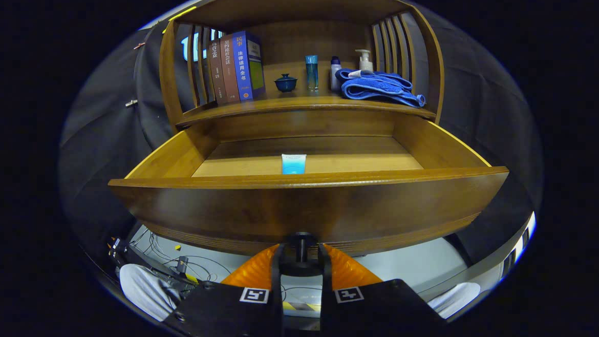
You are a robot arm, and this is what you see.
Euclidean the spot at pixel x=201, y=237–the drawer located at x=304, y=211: 12.0 cm
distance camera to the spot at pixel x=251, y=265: 9.2 cm
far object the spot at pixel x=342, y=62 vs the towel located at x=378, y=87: the spot at pixel x=342, y=62
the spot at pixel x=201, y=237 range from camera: 14.0 cm
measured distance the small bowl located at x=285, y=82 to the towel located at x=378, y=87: 28.0 cm
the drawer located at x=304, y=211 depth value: 11.3 cm
